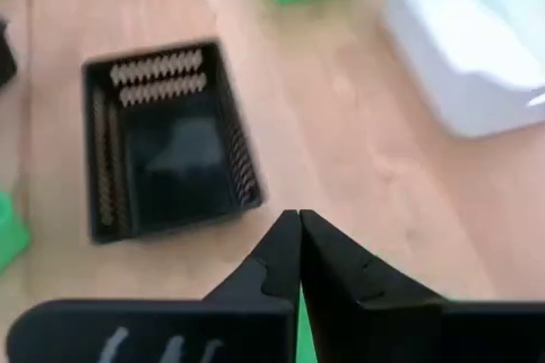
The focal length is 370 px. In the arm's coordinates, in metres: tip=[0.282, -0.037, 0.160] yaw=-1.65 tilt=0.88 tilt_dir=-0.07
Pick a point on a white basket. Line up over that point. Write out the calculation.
White basket: at (504, 24)
Going straight down, the gripper lands at: (280, 306)
Gap right in the picture ≈ 0.236 m
Gap up in the picture ≈ 0.271 m
Picture right, in the arm's axes = (cos(yaw), sin(yaw)) = (cos(-1.65), sin(-1.65)) = (-0.079, -0.997)
Picture up, in the arm's axes = (-sin(yaw), cos(yaw)) = (0.997, -0.079)
Move = gap right × picture right + gap up × picture up = 0.236 × (-0.079, -0.997) + 0.271 × (0.997, -0.079) = (0.252, -0.257) m
Target = tip + move = (0.282, -0.037) + (0.252, -0.257) = (0.534, -0.294) m
Length of the move = √(0.252² + (-0.257)²) = 0.360 m
Lined up before the move (within 0.02 m)? 0.360 ≥ 0.02, so no
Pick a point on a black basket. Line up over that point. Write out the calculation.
Black basket: at (173, 178)
Going straight down, the gripper lands at: (280, 306)
Gap right in the picture ≈ -0.083 m
Gap up in the picture ≈ 0.095 m
Picture right, in the arm's axes = (cos(yaw), sin(yaw)) = (cos(-1.65), sin(-1.65)) = (-0.079, -0.997)
Picture up, in the arm's axes = (-sin(yaw), cos(yaw)) = (0.997, -0.079)
Move = gap right × picture right + gap up × picture up = -0.083 × (-0.079, -0.997) + 0.095 × (0.997, -0.079) = (0.101, 0.075) m
Target = tip + move = (0.282, -0.037) + (0.101, 0.075) = (0.383, 0.038) m
Length of the move = √(0.101² + 0.075²) = 0.126 m
Lined up before the move (within 0.02 m)? 0.126 ≥ 0.02, so no
